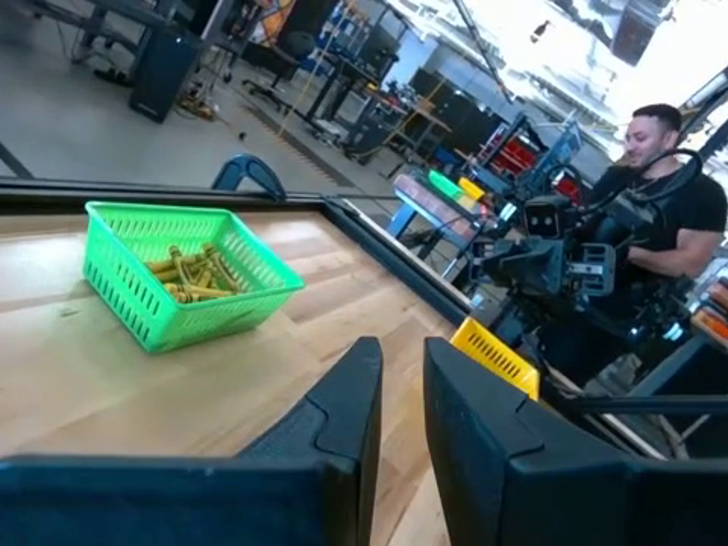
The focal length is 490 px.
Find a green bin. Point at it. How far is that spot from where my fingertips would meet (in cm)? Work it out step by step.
Where the fingertips would meet: pixel (406, 362), depth ~ 11.0 cm
Green bin: pixel (134, 229), depth ~ 38.2 cm
Forward = object depth - fingertip depth = 38.2 - 11.0 = 27.2 cm
Right of the fingertips ~ -18.7 cm
Down from the fingertips ~ -5.6 cm
Straight-line distance = sqrt(forward**2 + right**2 + down**2) = sqrt(27.2**2 + (-18.7)**2 + (-5.6)**2) = 33.5 cm
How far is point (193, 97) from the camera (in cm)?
421.4
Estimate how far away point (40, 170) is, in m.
2.089
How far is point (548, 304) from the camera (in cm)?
71.2
